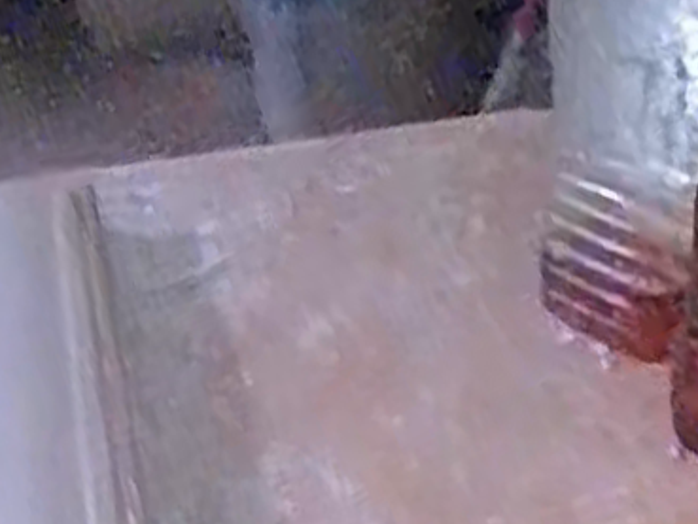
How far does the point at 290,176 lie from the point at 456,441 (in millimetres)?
433

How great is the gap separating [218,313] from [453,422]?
8.39 inches

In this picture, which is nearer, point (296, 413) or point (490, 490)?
point (490, 490)

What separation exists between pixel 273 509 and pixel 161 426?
0.333 ft

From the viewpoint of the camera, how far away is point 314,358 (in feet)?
3.201

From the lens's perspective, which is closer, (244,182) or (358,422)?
(358,422)

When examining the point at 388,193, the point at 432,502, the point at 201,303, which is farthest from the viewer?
the point at 388,193

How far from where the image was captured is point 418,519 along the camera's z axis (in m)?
0.810

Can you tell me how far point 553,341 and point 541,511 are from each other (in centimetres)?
17.5

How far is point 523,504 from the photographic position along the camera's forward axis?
0.818 meters

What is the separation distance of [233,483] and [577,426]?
0.740 feet

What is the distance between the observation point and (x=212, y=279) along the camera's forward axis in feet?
3.506

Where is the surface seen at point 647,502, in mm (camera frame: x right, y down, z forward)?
(177, 143, 815)

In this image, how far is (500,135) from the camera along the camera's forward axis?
1.183 metres

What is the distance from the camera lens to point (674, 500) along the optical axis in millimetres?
815

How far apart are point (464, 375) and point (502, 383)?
0.095ft

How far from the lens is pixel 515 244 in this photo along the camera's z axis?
1090 millimetres

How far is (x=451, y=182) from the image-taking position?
3.816 feet

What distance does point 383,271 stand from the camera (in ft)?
3.537

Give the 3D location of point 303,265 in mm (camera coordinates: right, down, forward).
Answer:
(-37, 3, 1087)

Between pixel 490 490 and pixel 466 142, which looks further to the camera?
pixel 466 142

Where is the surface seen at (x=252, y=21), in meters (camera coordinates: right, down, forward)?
(-0.165, -0.406, 2.300)

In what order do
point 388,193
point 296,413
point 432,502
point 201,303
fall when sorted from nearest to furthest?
1. point 432,502
2. point 296,413
3. point 201,303
4. point 388,193
